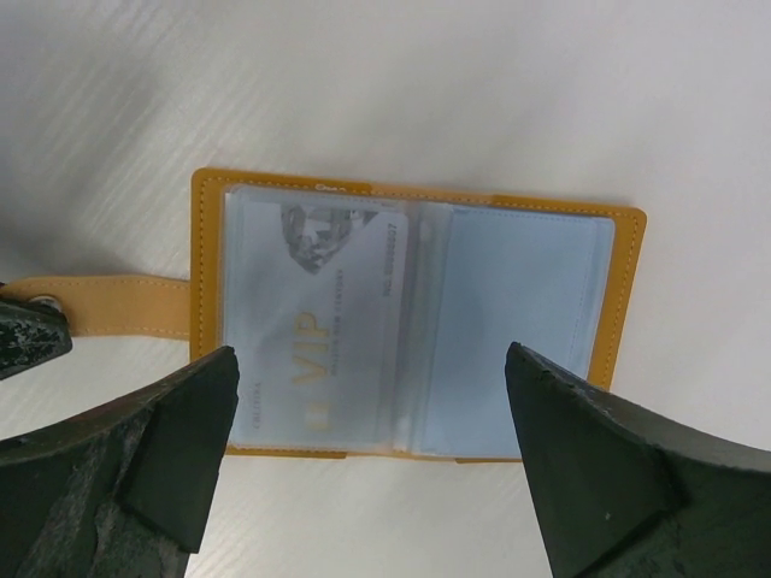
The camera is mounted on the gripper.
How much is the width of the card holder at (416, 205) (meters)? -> Something like 0.10 m.
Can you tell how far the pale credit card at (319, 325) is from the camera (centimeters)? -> It's about 17 cm away.
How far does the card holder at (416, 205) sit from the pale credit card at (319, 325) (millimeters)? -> They're about 53 mm apart.
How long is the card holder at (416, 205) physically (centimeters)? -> I'd put the card holder at (416, 205) at 16 cm.
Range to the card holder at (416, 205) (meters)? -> The camera is 0.16 m from the card holder at (416, 205).
